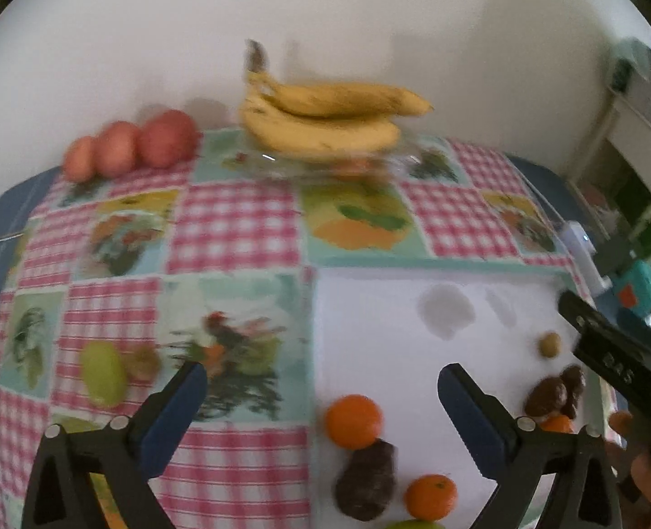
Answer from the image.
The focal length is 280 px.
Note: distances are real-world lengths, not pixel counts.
Kindly provide the distance between the spot at pixel (506, 171) and the spot at pixel (359, 387). Approx. 16.9 in
Kindly provide the distance between the spot at pixel (100, 201) and the spot at pixel (173, 349). Approx. 9.5 in
Kindly provide the distance between the spot at pixel (352, 499) and the spot at pixel (395, 216). Approx. 9.9 in
So how far away from us is the spot at pixel (352, 499) in this picture? Approx. 4.7 in
For this image, is the spot at pixel (359, 387) less than 20 in away from the camera? Yes
I'd like the distance from the camera to the spot at pixel (395, 216). Approx. 11.0 in
